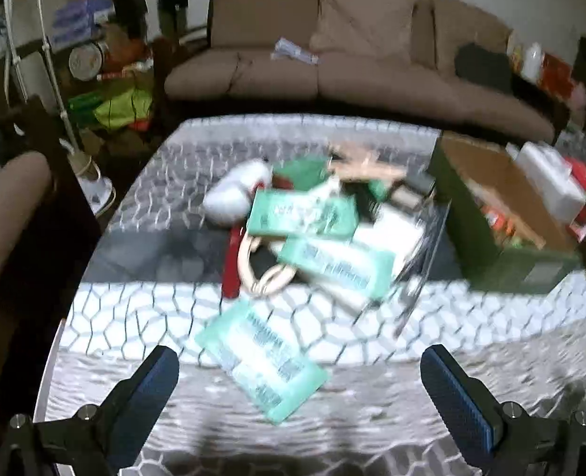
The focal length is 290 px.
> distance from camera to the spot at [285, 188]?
About 37.6 cm.
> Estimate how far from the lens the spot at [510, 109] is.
About 99.5 cm.
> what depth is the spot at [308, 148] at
About 51.7 cm.
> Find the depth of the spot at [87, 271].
About 31.5 cm.
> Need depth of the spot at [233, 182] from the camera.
About 35.0 cm.
